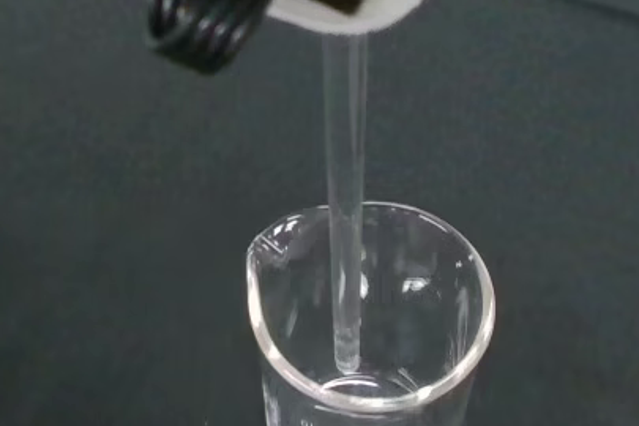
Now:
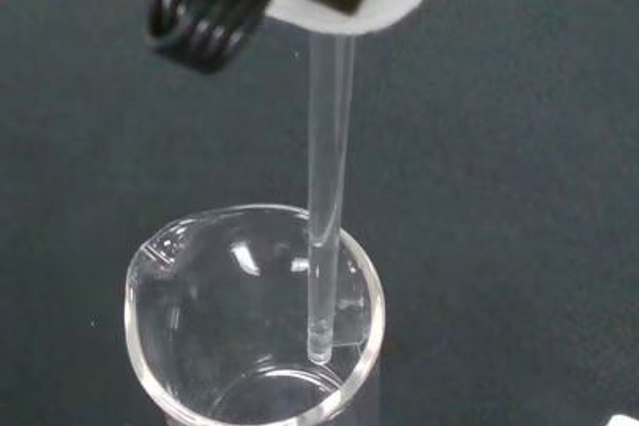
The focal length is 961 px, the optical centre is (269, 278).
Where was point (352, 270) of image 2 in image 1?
[458, 265]
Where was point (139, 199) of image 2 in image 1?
[214, 215]
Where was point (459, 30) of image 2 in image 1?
[515, 74]
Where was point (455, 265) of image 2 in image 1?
[519, 286]
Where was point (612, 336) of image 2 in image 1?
out of view
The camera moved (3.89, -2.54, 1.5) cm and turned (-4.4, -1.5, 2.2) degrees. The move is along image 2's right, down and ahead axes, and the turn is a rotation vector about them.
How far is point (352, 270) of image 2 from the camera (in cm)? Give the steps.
Match in image 1: (458, 265)
Lens distortion: small
Without the rotation = (458, 265) rotated by (4.4, 1.5, -2.2) degrees = (483, 183)
Disparity in x = 483 - 352 = 131 px
Pixels from centre = 483 - 269 = 214 px
Depth = (focal length * move right - pixels from centre * move ahead) / disparity = (961 * 3.89 - 214 * 1.5) / 131 = (3738.29 - 321) / 131 = 3417.29 / 131 = 26.1 cm
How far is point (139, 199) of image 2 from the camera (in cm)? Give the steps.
Match in image 1: (214, 215)
Lens distortion: small
Without the rotation = (214, 215) rotated by (4.4, 1.5, -2.2) degrees = (235, 142)
Disparity in x = 235 - 139 = 96 px
Pixels from centre = 235 - 269 = -34 px
Depth = (focal length * move right - pixels from centre * move ahead) / disparity = (961 * 3.89 - (-34) * 1.5) / 96 = (3738.29 - (-51)) / 96 = 3789.29 / 96 = 39.5 cm
